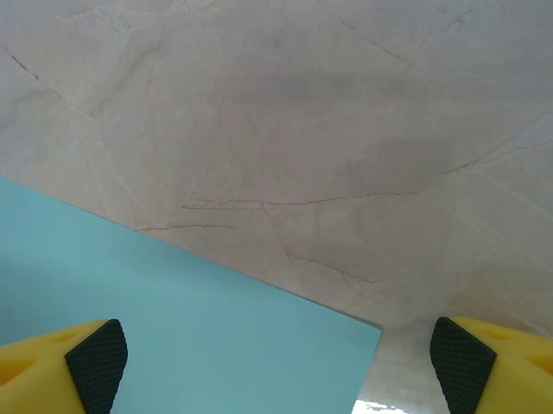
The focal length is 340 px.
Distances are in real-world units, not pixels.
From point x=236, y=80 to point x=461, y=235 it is 79 millimeters.
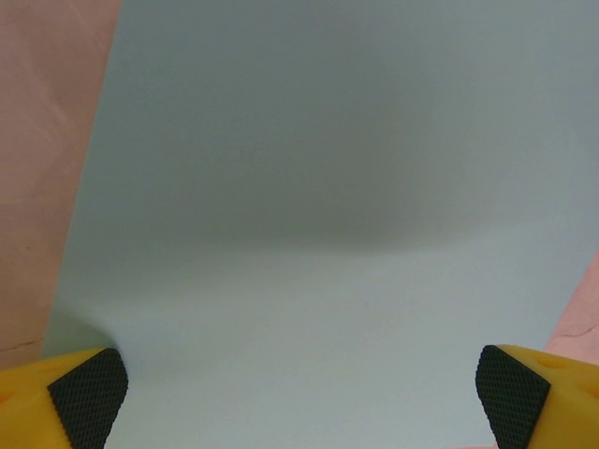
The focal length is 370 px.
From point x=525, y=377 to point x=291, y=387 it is 69 millimeters.
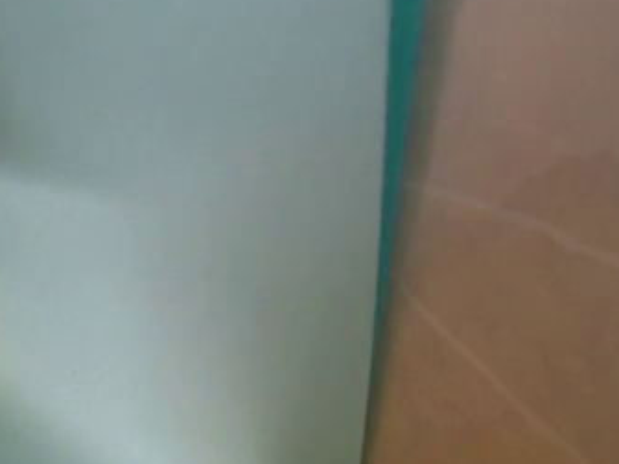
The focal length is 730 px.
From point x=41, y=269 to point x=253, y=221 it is 40 millimeters.
